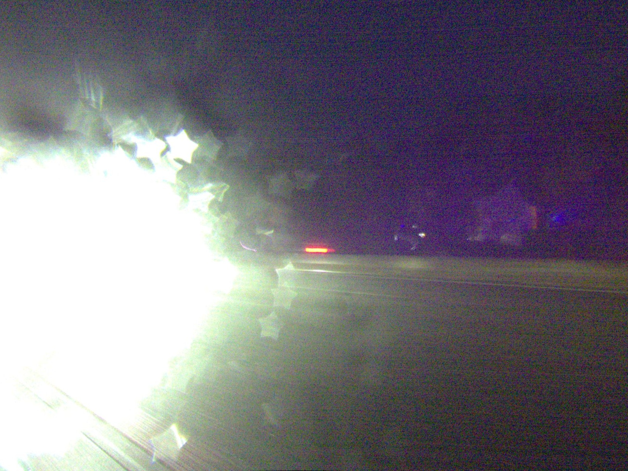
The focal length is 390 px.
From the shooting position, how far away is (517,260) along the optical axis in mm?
12696

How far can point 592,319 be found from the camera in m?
7.05

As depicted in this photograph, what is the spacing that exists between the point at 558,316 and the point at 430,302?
2.50m

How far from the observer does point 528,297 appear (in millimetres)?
9507

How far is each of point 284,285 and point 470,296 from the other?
574 cm

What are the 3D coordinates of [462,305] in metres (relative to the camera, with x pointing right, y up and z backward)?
(3.25, -1.49, -8.72)

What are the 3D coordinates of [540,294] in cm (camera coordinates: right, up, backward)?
(558, -143, -986)

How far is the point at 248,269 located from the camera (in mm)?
20414

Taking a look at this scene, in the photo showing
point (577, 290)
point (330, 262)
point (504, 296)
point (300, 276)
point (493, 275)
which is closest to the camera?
point (504, 296)

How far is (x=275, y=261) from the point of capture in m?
19.5

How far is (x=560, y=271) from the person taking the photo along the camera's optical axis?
39.1ft

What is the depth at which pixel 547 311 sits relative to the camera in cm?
790

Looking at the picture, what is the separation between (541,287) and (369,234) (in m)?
54.9

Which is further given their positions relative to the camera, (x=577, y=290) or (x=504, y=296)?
(x=577, y=290)

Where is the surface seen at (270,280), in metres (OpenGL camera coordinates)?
(-1.68, -1.66, -14.87)

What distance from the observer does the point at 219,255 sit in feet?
73.2

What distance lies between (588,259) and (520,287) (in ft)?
13.5

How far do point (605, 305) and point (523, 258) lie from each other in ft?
23.4

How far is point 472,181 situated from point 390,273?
39.4 metres

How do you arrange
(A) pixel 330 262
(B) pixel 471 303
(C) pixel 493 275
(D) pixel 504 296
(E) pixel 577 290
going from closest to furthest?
1. (B) pixel 471 303
2. (D) pixel 504 296
3. (E) pixel 577 290
4. (C) pixel 493 275
5. (A) pixel 330 262

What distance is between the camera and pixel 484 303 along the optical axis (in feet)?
28.5

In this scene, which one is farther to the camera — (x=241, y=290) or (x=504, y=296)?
(x=241, y=290)

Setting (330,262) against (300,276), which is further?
(330,262)
